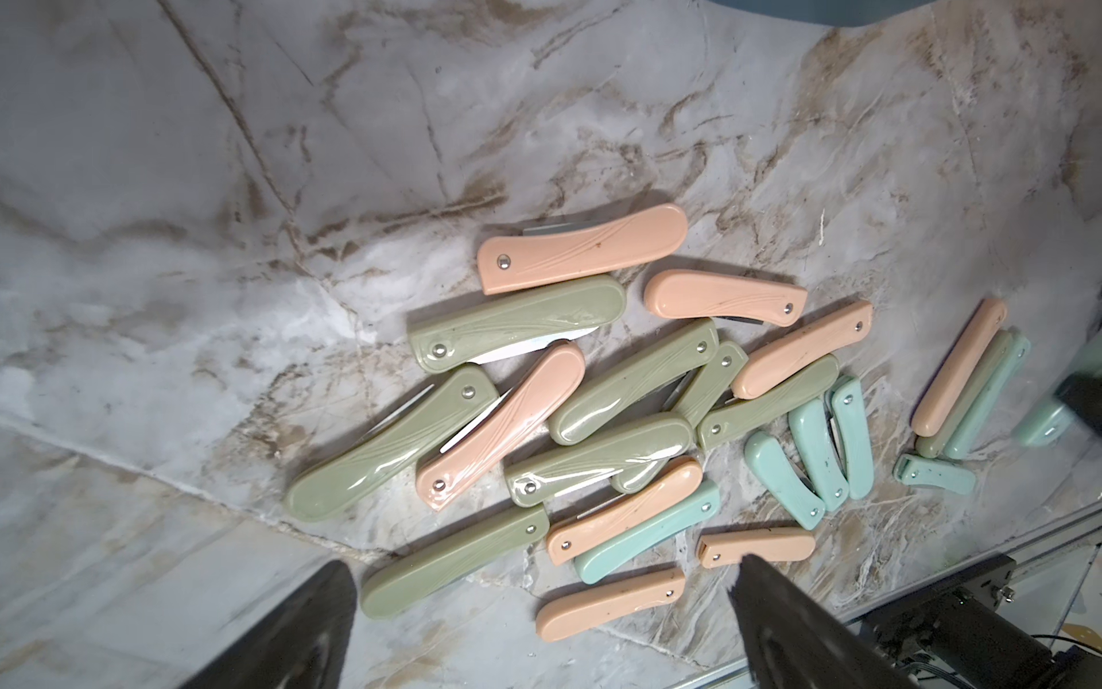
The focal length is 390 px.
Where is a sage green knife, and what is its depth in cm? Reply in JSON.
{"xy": [522, 321], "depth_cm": 16.8}
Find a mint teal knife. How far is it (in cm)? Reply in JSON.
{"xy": [598, 561], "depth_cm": 21.9}
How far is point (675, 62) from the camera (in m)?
0.167
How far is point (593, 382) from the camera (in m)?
0.190
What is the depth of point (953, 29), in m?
0.204
